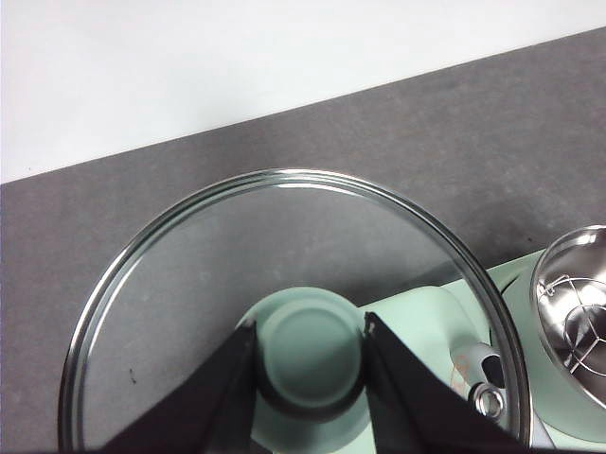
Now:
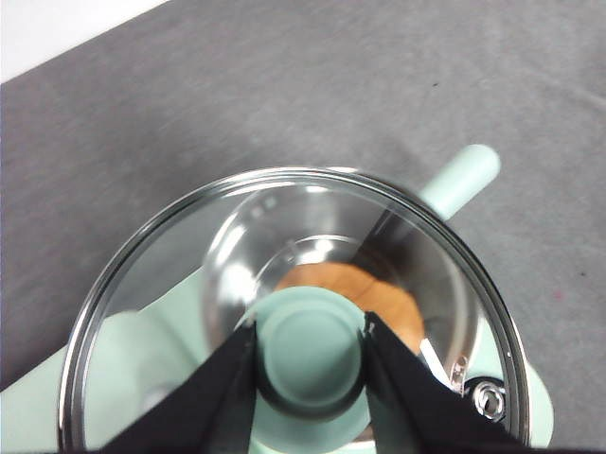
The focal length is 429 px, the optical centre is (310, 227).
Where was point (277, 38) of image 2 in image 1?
[537, 115]
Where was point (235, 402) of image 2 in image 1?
on the gripper
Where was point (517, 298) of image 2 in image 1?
out of view
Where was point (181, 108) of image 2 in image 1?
[451, 151]
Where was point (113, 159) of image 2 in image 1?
[395, 177]
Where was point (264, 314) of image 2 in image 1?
moved
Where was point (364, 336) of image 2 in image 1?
on the gripper
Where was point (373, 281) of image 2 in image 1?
out of view
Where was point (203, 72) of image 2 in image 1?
[472, 128]
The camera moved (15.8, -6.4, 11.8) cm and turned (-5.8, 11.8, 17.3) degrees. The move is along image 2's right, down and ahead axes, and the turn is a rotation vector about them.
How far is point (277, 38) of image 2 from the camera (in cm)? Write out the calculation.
Same point in image 1: (537, 115)
Lens distortion: small
Corrected for the turn = (537, 115) rotated by (5.8, -11.8, -17.3) degrees = (394, 30)
Parallax in x = 394 - 277 = 117 px
Pixels from centre = 394 - 310 = 84 px
Depth = (focal length * move right - pixels from centre * move ahead) / parallax = (429 * 15.8 - 84 * 11.8) / 117 = (6778.2 - 991.2) / 117 = 5787 / 117 = 49.5 cm
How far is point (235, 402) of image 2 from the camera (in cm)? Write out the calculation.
Same point in image 1: it moves with the camera, so can't triangulate
Depth by eye ~ 9.4 cm
